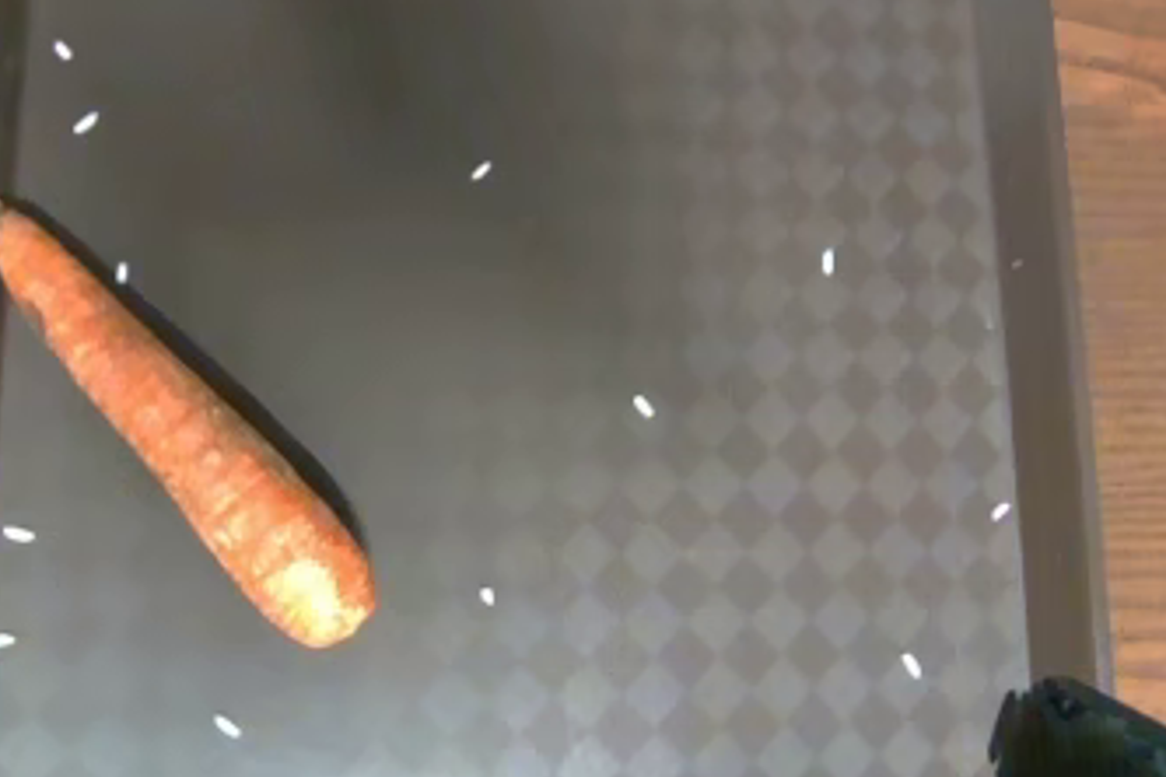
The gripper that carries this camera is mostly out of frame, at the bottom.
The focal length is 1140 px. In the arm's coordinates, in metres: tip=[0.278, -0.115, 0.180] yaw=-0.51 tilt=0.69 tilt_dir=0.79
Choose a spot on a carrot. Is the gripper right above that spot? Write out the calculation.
Carrot: pixel (267, 530)
Going straight down, the gripper lands at: (295, 639)
Error right in the image ≈ -0.007 m
Error up in the image ≈ 0.023 m
Image right, in the arm's axes = (cos(yaw), sin(yaw)) = (cos(-0.51), sin(-0.51)) = (0.873, -0.488)
Image up, in the arm's axes = (-sin(yaw), cos(yaw)) = (0.488, 0.873)
Move = error right · image right + error up · image up = -0.007 · (0.873, -0.488) + 0.023 · (0.488, 0.873) = (0.005, 0.023) m
Target = tip + move = (0.278, -0.115) + (0.005, 0.023) = (0.283, -0.092) m
Length of the move = √(0.005² + 0.023²) = 0.024 m
Lined up (within 0.02 m)? 0.024 ≥ 0.02, so no
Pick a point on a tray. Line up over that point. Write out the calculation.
Tray: pixel (502, 50)
Going straight down, the gripper lands at: (295, 639)
Error right in the image ≈ 0.051 m
Error up in the image ≈ 0.155 m
Image right, in the arm's axes = (cos(yaw), sin(yaw)) = (cos(-0.51), sin(-0.51)) = (0.873, -0.488)
Image up, in the arm's axes = (-sin(yaw), cos(yaw)) = (0.488, 0.873)
Move = error right · image right + error up · image up = 0.051 · (0.873, -0.488) + 0.155 · (0.488, 0.873) = (0.120, 0.110) m
Target = tip + move = (0.278, -0.115) + (0.120, 0.110) = (0.398, -0.005) m
Length of the move = √(0.120² + 0.110²) = 0.163 m
Lined up to begin with (within 0.02 m)? 0.163 ≥ 0.02, so no
